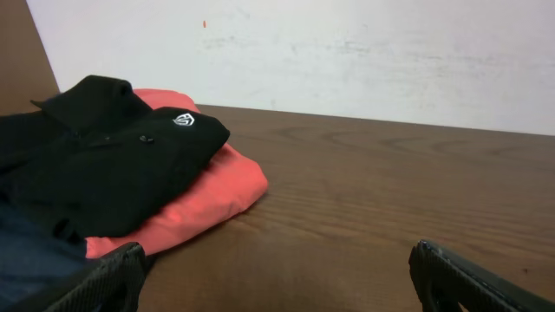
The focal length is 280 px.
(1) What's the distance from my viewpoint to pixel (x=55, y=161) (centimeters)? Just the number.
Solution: 23.5
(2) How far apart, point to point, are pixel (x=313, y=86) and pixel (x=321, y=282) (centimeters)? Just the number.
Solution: 40.9
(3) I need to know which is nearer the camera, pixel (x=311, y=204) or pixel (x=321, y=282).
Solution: pixel (x=321, y=282)
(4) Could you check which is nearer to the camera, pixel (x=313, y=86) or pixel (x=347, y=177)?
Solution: pixel (x=347, y=177)
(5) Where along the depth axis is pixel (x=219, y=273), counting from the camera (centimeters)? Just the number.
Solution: 27.3
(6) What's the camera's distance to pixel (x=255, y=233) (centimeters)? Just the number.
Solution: 31.8
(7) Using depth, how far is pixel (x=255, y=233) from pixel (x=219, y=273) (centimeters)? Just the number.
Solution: 6.1
